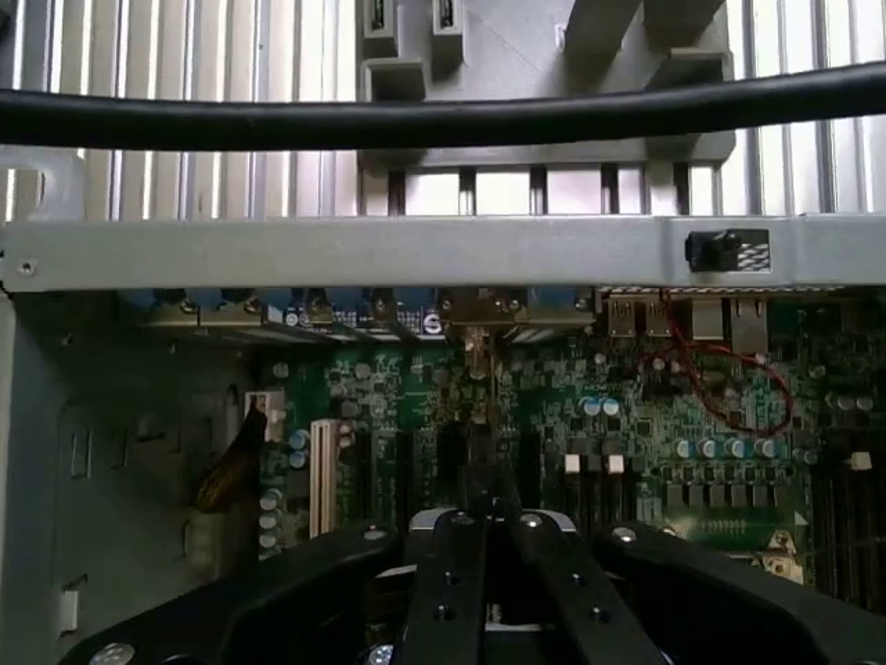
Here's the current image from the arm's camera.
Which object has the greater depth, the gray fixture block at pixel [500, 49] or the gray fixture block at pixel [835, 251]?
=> gray fixture block at pixel [500, 49]
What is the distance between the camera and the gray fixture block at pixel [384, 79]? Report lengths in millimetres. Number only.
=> 268
